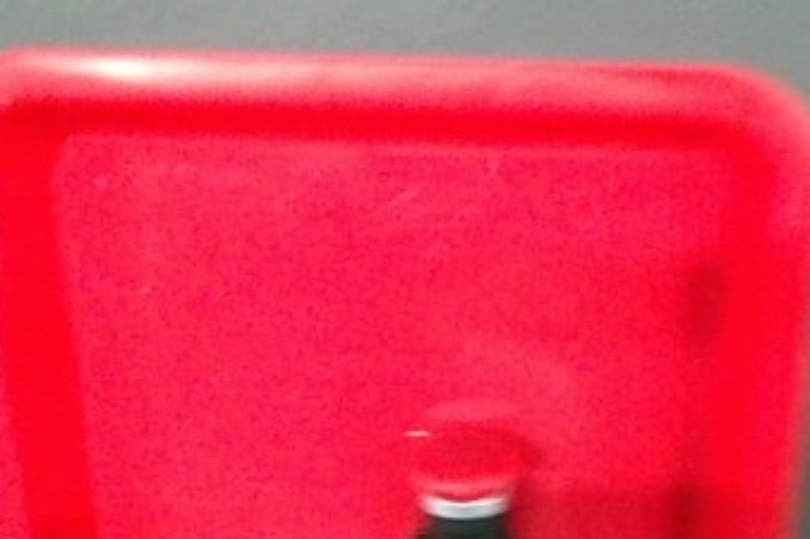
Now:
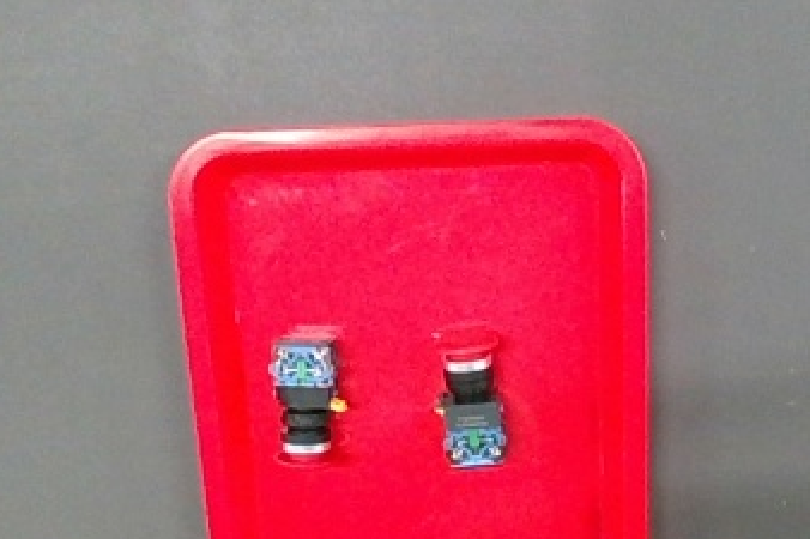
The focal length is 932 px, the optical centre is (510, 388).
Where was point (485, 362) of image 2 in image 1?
[496, 504]
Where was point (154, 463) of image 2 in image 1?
out of view
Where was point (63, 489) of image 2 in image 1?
out of view
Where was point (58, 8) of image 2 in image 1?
out of view
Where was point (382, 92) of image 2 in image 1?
out of view
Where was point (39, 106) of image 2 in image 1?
out of view
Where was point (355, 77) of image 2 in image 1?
out of view
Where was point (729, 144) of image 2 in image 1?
out of view
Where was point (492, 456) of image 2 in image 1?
out of view
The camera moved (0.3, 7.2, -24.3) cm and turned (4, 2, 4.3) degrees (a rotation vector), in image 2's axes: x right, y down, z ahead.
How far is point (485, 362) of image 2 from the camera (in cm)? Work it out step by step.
Same point in image 1: (496, 504)
Lens distortion: small
With the camera's turn undone = (496, 504) rotated by (-4, -2, -4.3) degrees = (474, 573)
Shift in y = 573 - 362 = 211 px
Pixels from centre = 573 - 388 = 185 px
Depth = (focal length * move down - pixels from centre * move ahead) / shift = (932 * 7.2 - 185 * (-24.3)) / 211 = (6710.4 - (-4495.5)) / 211 = 11205.9 / 211 = 53.1 cm
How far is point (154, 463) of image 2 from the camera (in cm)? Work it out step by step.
Same point in image 1: out of view, so can't triangulate
Depth by eye: about 57.8 cm
